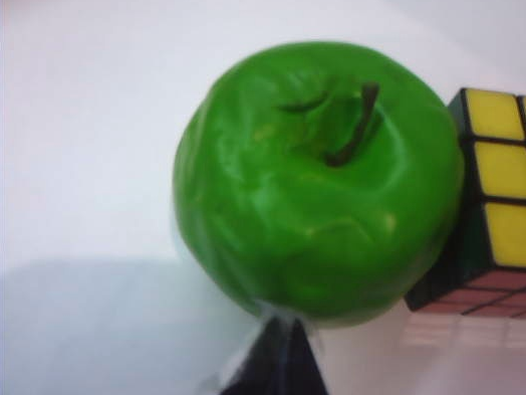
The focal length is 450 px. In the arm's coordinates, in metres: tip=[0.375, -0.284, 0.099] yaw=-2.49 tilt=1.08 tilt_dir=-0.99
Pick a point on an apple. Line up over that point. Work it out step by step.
Apple: pixel (320, 165)
Spot straight below the gripper: (270, 376)
Gap right in the image ~ 0.005 m
Gap up in the image ~ 0.036 m
Image right, in the arm's axes = (cos(yaw), sin(yaw)) = (cos(-2.49), sin(-2.49)) = (-0.795, -0.606)
Image up, in the arm's axes = (-sin(yaw), cos(yaw)) = (0.606, -0.795)
Move = gap right * image right + gap up * image up = 0.005 * (-0.795, -0.606) + 0.036 * (0.606, -0.795) = (0.018, -0.032) m
Goal = tip + move = (0.375, -0.284) + (0.018, -0.032) = (0.393, -0.316) m
Length of the move = sqrt(0.018**2 + (-0.032)**2) = 0.037 m
Lined up before moving (within 0.02 m)? 0.037 >= 0.02, so no
